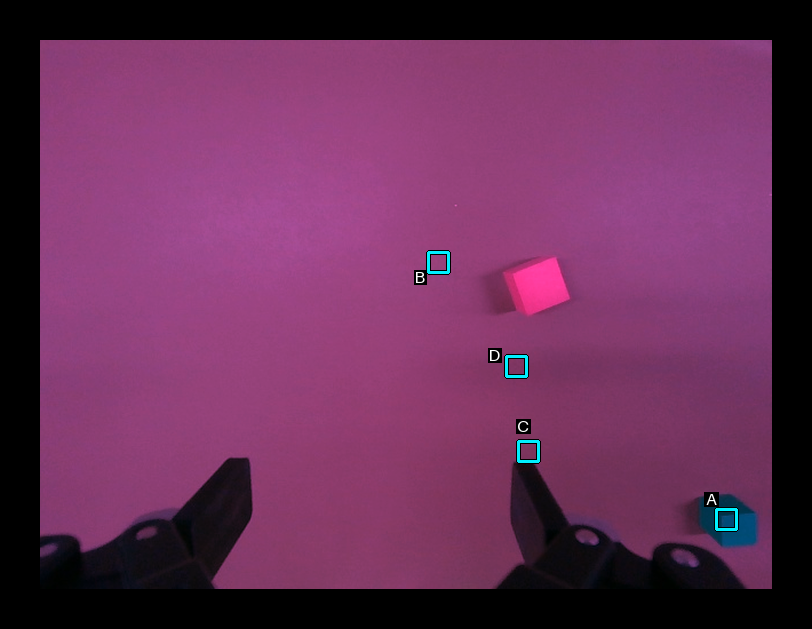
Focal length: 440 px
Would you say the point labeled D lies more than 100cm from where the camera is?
no
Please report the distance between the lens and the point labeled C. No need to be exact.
about 67cm
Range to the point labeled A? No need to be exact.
about 63cm
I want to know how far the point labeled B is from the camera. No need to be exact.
about 63cm
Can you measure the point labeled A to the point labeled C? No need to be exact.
about 29cm
